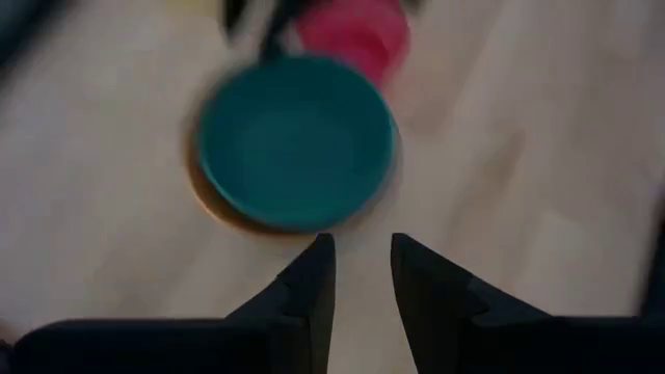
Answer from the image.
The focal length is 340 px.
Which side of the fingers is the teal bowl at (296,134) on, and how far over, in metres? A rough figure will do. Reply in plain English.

The lateral shift required before the jaws line up with the teal bowl at (296,134) is 0.05 metres to the left.

